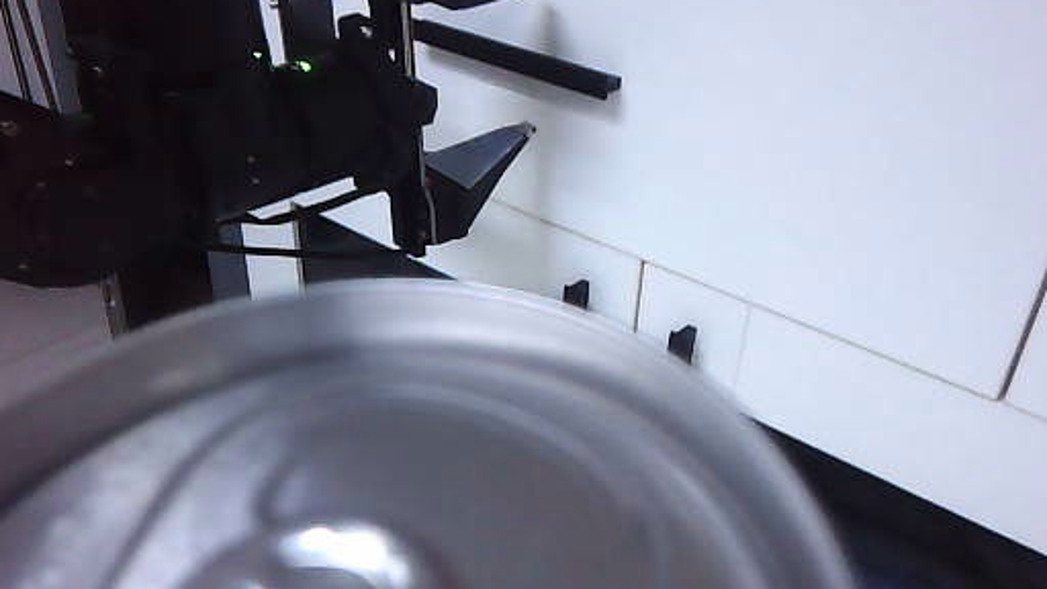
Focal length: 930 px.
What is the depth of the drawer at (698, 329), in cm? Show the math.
True size: about 6.6 cm
Opposite edges: (641, 306), (742, 348)
Size in pixels = sqrt((742 - 641)^2 + (348 - 306)^2) = 109 px
Distance = focal length * true size / size in pixels = 930 * 6.6 / 109 = 56.3 cm
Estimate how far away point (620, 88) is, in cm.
50.1
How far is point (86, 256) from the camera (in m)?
0.350
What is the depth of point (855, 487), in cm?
51.1
